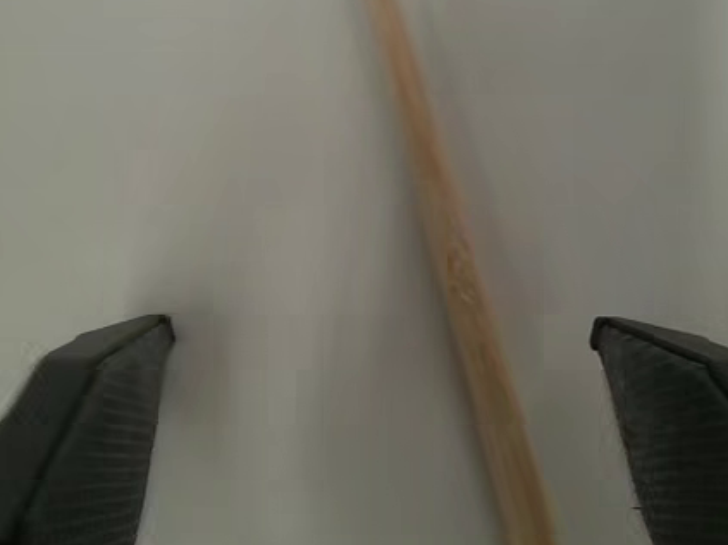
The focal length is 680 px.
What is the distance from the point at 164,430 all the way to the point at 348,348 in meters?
0.03

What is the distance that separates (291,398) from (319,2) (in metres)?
0.07

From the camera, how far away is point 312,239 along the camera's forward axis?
0.11m

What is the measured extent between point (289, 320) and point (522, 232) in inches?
1.57

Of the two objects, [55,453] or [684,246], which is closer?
[55,453]

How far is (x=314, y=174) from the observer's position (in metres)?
0.11

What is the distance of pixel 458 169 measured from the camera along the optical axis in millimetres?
112

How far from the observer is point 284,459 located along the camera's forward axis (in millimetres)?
98

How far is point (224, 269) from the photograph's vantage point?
104 mm

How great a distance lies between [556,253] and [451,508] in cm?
4.3

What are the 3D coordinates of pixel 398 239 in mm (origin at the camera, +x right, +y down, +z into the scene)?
(5, -5, 108)

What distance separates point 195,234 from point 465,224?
4.3 cm

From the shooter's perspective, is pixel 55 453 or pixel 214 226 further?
pixel 214 226

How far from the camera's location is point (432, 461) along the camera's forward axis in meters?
0.10

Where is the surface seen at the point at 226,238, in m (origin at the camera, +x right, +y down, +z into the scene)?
(-0.021, -0.005, 0.105)

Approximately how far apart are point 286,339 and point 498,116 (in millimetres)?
52

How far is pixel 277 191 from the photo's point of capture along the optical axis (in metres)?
0.11

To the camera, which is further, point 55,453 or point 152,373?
point 152,373

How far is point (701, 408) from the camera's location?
0.08 m

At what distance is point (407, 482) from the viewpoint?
0.326ft

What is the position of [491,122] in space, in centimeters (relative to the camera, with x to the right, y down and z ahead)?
(2.1, -2.5, 11.5)
